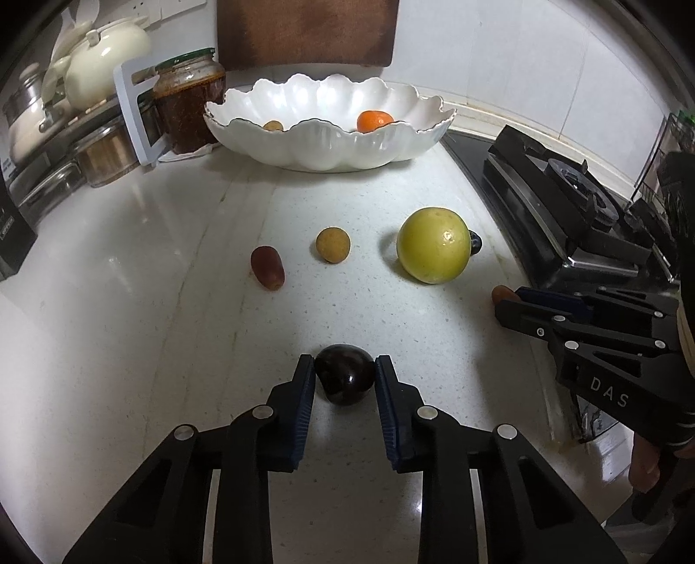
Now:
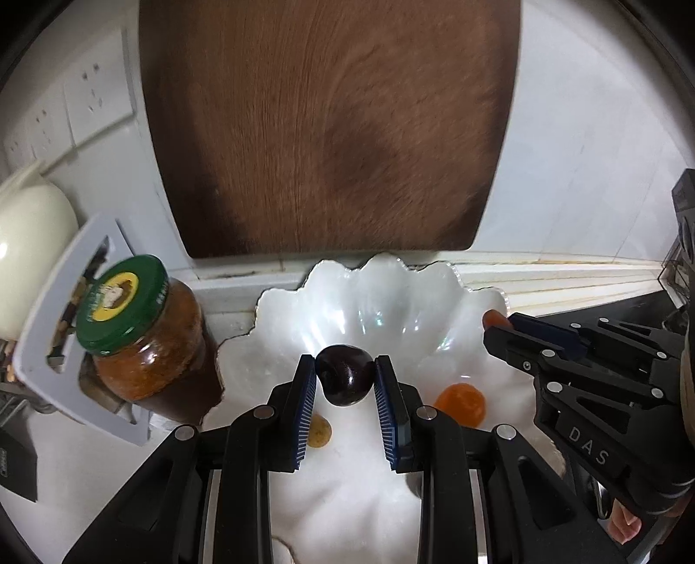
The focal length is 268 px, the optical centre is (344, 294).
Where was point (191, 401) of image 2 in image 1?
[202, 112]
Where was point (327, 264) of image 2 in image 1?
[300, 76]
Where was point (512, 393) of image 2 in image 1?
[421, 130]
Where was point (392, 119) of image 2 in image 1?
[333, 0]
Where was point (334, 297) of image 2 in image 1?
[304, 92]
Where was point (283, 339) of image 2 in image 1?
[266, 102]
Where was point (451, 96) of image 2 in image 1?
out of view
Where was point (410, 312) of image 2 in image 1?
[352, 105]
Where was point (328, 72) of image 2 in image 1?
out of view
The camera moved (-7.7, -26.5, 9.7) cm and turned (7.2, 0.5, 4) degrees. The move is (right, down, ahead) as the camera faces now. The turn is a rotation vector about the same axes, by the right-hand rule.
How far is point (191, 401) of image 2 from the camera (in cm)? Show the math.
In image 1: (202, 112)
Lens distortion: too large to triangulate
Estimated depth ≈ 16.9 cm
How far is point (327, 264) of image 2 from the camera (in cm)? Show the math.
In image 1: (300, 76)
Lens distortion: too large to triangulate
Estimated depth ≈ 25.2 cm
